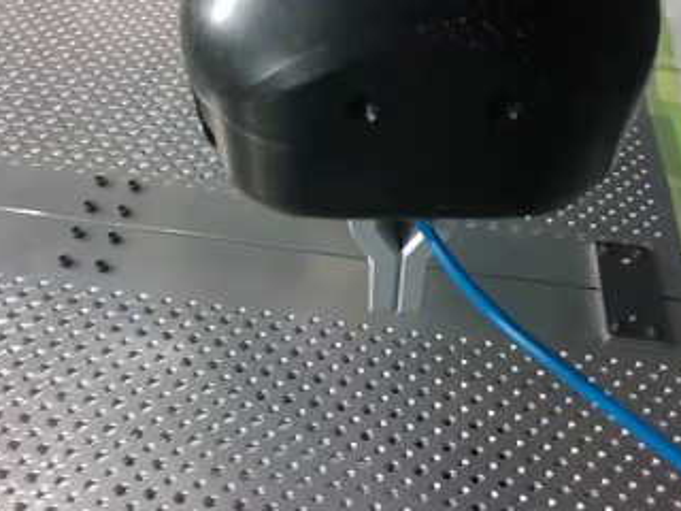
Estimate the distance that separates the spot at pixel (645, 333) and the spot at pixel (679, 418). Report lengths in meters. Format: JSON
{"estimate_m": 0.072}
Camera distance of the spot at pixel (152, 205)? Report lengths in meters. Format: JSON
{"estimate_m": 0.578}
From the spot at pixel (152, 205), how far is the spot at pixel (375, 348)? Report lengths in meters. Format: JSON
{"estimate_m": 0.239}
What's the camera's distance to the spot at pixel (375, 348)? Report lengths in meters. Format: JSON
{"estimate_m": 0.506}
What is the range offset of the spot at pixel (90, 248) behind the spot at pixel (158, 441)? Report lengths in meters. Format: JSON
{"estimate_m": 0.093}
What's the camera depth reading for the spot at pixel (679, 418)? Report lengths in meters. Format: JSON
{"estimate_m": 0.487}
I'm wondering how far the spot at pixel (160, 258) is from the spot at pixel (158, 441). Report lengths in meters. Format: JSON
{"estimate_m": 0.160}
